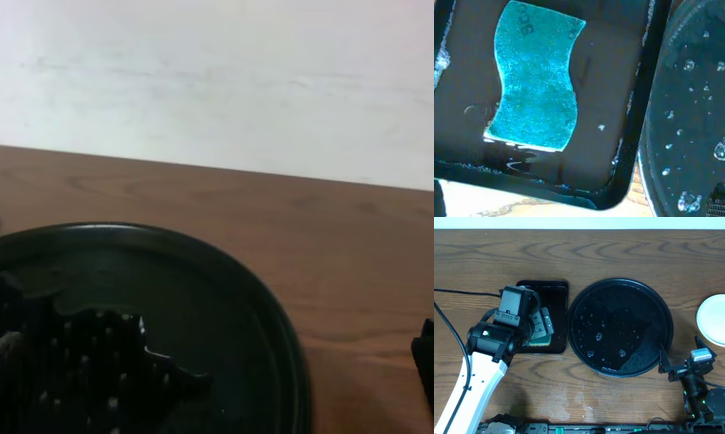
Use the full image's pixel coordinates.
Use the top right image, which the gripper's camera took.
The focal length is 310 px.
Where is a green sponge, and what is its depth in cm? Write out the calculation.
Pixel: (537, 74)
Edge pixels: (530, 144), (542, 7)
Span in the image = sqrt((542 - 530)^2 + (144 - 7)^2) = 138 px
Actual span: about 12.2 cm
Depth = focal length * actual span / span in the image = 310 * 12.2 / 138 = 27.4 cm
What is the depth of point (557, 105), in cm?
27.9
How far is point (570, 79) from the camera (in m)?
0.29
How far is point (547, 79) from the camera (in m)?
0.28
